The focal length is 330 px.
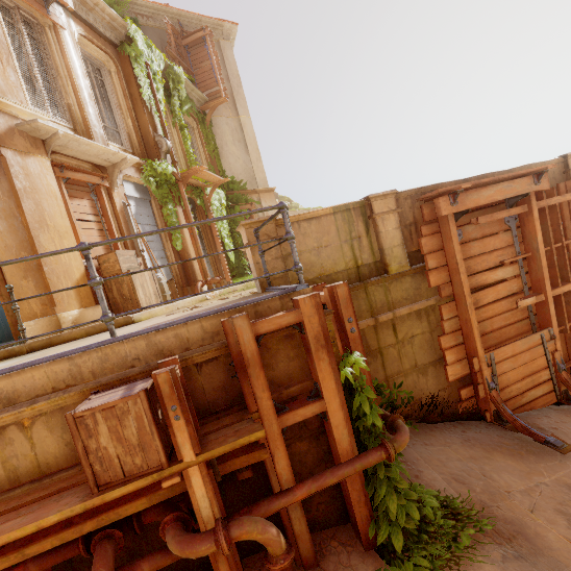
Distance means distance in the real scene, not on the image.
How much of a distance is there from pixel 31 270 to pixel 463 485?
819cm

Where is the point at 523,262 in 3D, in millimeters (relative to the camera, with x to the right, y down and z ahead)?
(5036, -488, 6815)

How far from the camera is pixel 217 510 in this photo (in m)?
2.79

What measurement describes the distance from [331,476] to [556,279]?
22.0 feet

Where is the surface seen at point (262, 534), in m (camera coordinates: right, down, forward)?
(-0.19, 2.01, 2.61)

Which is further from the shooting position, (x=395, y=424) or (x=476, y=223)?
(x=476, y=223)

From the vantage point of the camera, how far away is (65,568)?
10.1ft

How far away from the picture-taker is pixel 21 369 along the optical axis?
312 cm

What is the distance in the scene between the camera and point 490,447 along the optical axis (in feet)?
17.2

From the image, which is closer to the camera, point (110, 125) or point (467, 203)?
point (467, 203)

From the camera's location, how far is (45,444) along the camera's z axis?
3064 mm

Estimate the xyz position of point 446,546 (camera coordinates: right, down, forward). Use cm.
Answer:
(177, 287, 346)

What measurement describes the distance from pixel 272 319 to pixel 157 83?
1275 cm

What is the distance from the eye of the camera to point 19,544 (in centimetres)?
275

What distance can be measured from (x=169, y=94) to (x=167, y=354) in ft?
46.4

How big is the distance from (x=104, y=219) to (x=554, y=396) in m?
11.5

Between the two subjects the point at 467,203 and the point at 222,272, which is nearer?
the point at 467,203

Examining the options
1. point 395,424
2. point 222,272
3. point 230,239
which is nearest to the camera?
point 395,424

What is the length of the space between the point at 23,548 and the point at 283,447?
7.32 feet

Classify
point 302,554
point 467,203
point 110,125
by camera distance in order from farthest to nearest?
point 110,125 → point 467,203 → point 302,554

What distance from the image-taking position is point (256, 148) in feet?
60.2

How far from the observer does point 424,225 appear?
621cm

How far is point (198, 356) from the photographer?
3398 millimetres
